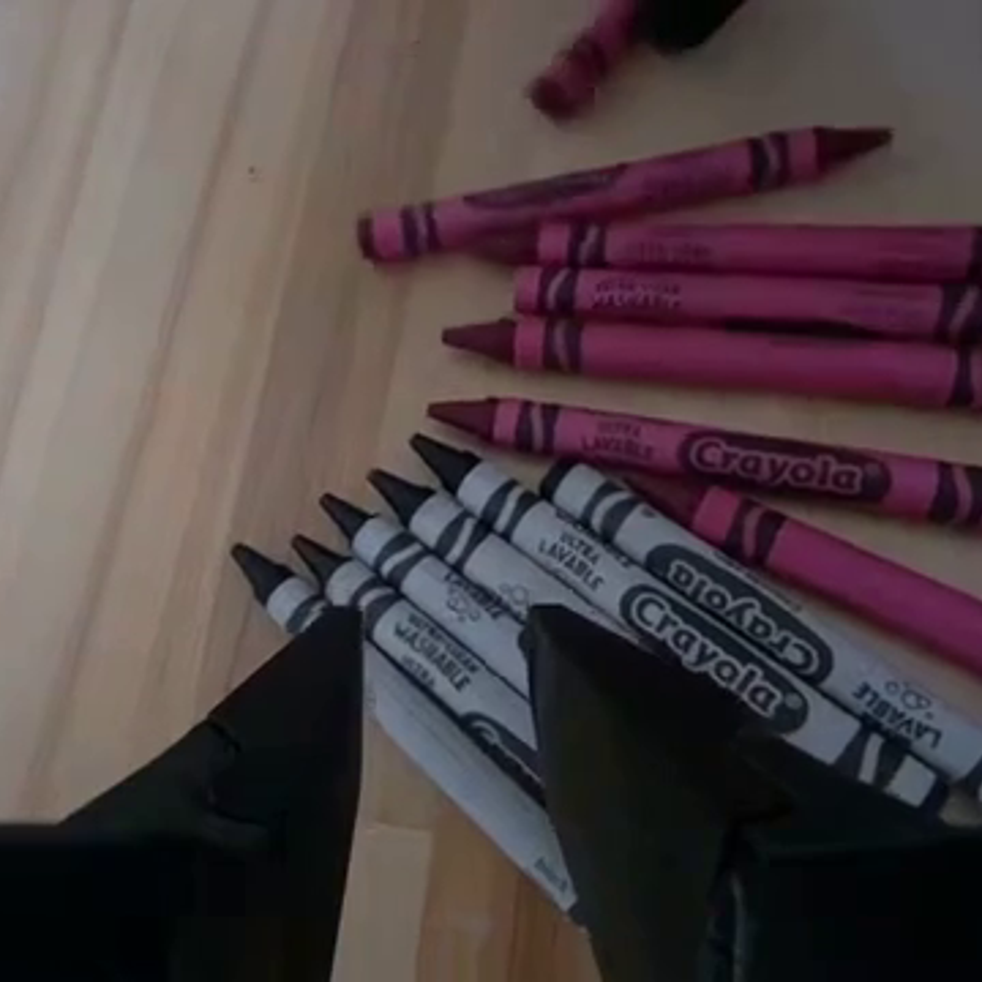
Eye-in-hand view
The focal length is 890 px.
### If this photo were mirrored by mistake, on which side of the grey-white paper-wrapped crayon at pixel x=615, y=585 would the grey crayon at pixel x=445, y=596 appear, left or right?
Right.

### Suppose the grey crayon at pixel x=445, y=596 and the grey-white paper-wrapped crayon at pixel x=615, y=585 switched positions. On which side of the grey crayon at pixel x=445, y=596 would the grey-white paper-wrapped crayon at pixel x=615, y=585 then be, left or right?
Left.

